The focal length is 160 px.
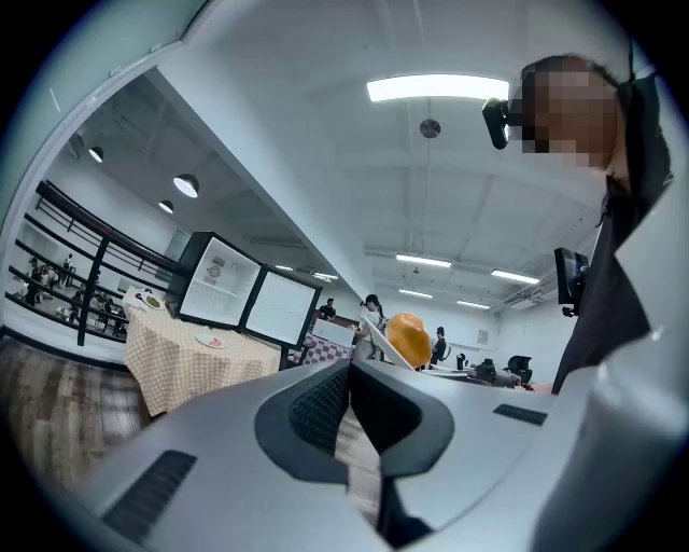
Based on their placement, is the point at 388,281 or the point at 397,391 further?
the point at 388,281

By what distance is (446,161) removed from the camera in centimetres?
207.7

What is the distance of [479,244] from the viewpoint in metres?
3.29

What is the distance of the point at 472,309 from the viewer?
5.55m

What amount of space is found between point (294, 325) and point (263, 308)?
231 millimetres

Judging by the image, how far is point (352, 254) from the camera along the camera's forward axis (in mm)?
4425

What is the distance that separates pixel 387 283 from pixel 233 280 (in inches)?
226.48

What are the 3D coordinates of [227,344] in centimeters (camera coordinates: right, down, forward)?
(-59.7, 33.4, 67.2)

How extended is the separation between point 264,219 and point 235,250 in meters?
3.85

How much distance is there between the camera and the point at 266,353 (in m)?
0.81

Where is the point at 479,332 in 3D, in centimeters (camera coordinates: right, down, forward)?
(518.7, 215.9, 517.2)

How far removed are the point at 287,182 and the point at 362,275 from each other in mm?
3832

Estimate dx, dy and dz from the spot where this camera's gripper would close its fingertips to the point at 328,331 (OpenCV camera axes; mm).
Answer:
(-269, 712, 2121)

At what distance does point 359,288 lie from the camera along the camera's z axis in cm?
535.5

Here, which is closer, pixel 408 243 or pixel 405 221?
pixel 405 221

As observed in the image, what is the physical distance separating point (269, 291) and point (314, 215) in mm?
2053

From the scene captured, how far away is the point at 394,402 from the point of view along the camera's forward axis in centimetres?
6.5

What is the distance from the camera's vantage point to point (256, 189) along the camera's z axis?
171.7 centimetres

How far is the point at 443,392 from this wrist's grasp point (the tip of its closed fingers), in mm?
62

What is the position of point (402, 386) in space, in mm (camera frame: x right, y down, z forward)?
(27, 54, 70)

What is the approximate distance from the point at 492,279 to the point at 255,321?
19.252 ft

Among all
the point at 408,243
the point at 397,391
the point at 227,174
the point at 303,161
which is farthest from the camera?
the point at 408,243

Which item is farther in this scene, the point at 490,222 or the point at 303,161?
the point at 490,222

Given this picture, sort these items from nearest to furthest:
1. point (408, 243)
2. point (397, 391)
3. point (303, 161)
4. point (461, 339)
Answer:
point (397, 391) → point (303, 161) → point (408, 243) → point (461, 339)

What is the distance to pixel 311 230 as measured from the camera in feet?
8.83

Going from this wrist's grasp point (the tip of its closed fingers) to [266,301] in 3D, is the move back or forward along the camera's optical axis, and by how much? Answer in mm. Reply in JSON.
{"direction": "forward", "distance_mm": 890}

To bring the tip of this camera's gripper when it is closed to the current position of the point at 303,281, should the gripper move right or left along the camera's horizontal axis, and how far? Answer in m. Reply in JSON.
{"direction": "left", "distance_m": 0.314}
